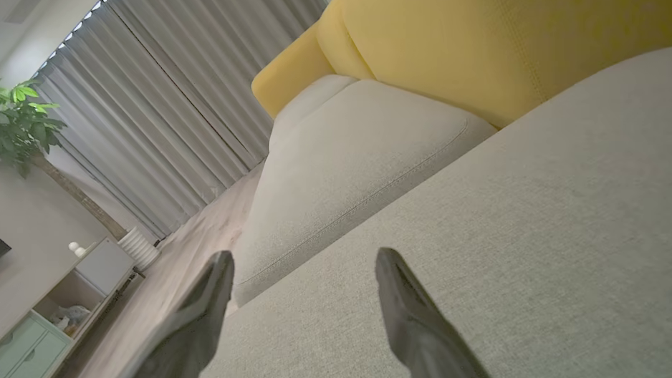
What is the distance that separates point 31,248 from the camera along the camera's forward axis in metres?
2.421

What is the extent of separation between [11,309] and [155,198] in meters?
1.781

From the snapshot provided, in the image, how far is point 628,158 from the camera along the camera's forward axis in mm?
277

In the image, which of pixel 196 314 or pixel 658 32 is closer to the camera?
pixel 196 314

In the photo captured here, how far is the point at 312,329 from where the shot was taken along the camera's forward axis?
312mm

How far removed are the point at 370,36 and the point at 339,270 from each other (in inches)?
39.01

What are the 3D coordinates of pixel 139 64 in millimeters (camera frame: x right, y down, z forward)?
(-1853, -1174, 3295)

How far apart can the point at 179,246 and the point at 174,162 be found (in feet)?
3.454

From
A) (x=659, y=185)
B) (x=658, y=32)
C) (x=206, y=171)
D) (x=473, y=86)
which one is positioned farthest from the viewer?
(x=206, y=171)

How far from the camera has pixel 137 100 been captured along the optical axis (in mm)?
3376

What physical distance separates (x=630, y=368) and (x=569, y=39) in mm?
477

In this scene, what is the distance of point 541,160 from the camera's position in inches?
13.23

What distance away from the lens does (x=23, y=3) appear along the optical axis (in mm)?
2790

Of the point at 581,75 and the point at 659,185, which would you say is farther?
the point at 581,75

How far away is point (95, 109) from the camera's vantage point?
3.351 meters

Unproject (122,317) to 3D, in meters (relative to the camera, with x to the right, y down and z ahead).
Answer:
(-1.529, 0.913, 2.289)

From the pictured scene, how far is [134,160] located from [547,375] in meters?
4.021

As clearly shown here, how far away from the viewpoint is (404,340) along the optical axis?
81mm

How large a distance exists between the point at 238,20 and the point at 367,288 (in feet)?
11.485

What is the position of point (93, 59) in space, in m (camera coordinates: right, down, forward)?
(-2.282, -1.227, 3.238)

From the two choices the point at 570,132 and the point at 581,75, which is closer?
the point at 570,132

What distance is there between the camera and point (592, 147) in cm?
31.2

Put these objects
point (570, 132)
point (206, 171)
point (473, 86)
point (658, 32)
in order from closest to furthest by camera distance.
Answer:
point (570, 132) → point (658, 32) → point (473, 86) → point (206, 171)
